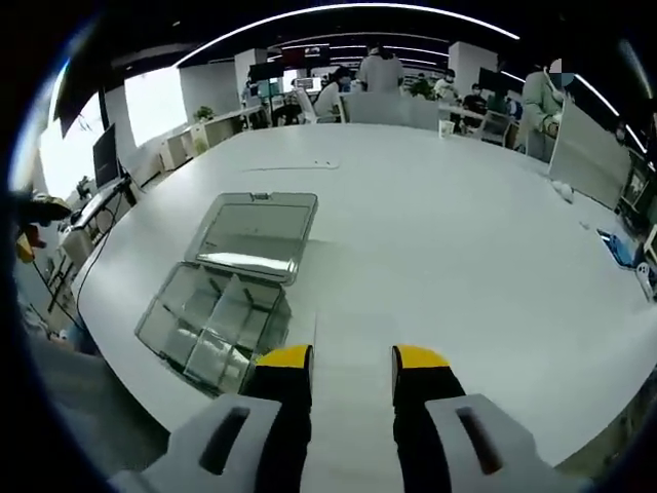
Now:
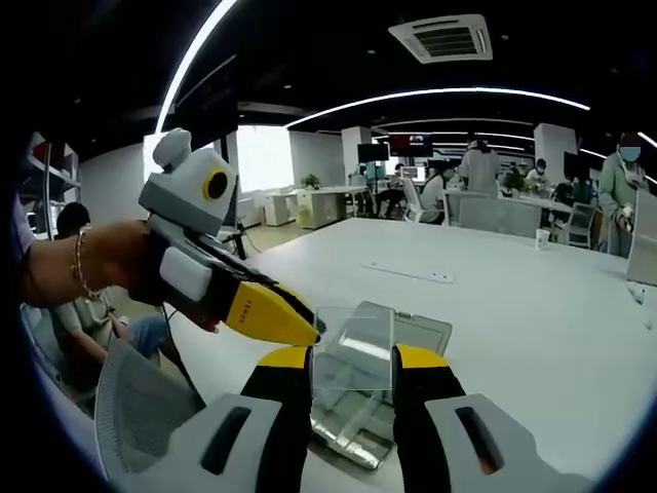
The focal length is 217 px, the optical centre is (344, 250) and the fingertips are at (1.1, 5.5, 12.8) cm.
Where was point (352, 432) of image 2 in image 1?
[224, 352]
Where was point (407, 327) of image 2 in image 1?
[265, 208]
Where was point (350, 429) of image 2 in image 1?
[220, 349]
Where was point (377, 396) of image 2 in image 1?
[248, 301]
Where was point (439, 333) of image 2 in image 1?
[304, 208]
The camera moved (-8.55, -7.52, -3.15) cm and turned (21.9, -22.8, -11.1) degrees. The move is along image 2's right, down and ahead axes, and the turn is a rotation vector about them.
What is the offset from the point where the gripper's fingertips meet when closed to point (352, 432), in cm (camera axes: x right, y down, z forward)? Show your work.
In image 1: (224, 352)
Lens distortion: too large to triangulate
Estimated depth ≈ 19.6 cm
Right of the camera ≈ 0.9 cm
Down from the camera ≈ 22.5 cm
Offset = (right, down, depth) - fingertips = (0.9, 22.5, 19.6) - (1.1, 5.5, 12.8) = (-0.2, 17.0, 6.8) cm
Would closing now pinch that exact spot? no
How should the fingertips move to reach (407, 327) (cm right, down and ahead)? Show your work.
In image 1: (265, 208)
Lens distortion: too large to triangulate
Estimated depth ≈ 31.2 cm
Right of the camera ≈ 9.6 cm
Down from the camera ≈ 11.9 cm
Offset = (right, down, depth) - fingertips = (9.6, 11.9, 31.2) - (1.1, 5.5, 12.8) = (8.5, 6.4, 18.4) cm
Would closing now pinch that exact spot? no
